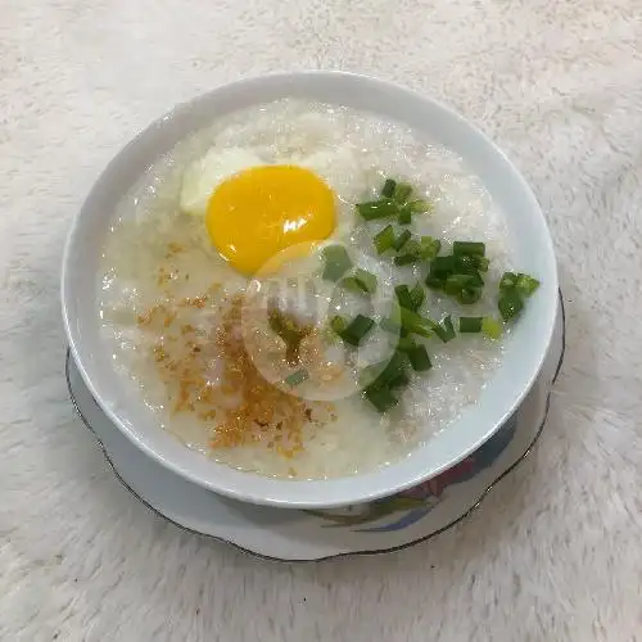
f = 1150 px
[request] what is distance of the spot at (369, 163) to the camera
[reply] 42.6 cm
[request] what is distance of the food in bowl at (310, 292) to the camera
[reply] 40.4 cm
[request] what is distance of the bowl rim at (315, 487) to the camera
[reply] 36.9 cm
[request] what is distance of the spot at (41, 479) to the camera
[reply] 40.8 cm
